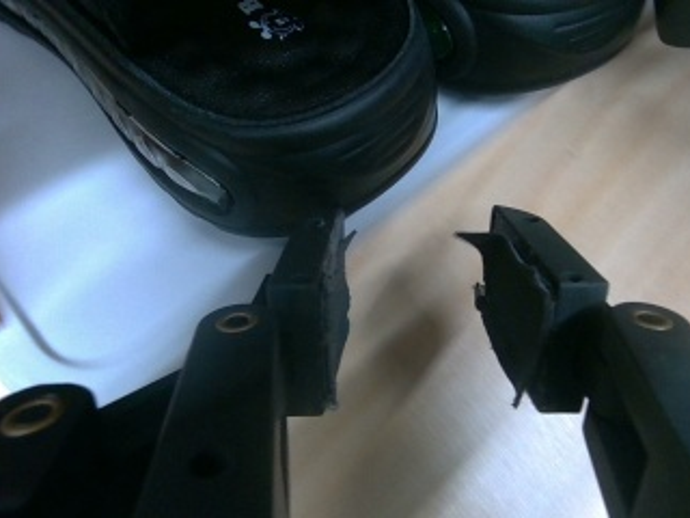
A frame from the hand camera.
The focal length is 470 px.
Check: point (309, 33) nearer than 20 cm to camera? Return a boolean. true
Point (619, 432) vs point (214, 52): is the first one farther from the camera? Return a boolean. false
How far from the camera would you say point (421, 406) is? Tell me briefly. 11.3 cm, roughly.
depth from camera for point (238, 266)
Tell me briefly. 12.0 cm or so.
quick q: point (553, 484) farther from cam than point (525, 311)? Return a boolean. true
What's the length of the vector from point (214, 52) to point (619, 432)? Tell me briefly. Looks like 9.9 cm.
